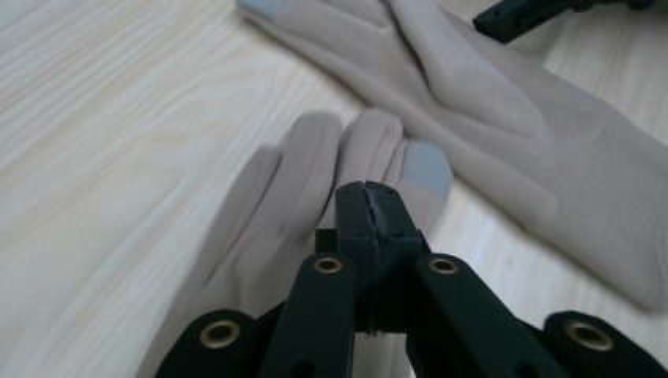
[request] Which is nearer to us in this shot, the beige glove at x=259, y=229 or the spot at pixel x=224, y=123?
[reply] The beige glove at x=259, y=229.
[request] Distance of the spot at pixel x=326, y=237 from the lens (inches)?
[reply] 3.5 in.
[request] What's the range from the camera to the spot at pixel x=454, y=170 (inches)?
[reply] 6.2 in.
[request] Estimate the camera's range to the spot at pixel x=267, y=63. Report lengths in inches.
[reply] 6.9 in.
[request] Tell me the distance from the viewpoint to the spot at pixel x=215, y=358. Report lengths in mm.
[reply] 52 mm.
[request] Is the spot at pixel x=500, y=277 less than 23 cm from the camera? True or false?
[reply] True.
